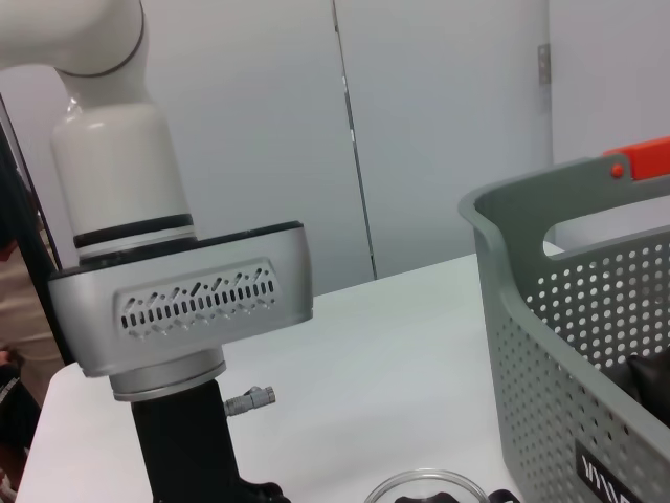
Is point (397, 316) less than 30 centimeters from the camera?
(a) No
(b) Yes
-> a
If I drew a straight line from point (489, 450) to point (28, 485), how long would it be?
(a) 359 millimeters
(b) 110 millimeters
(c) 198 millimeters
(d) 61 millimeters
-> a
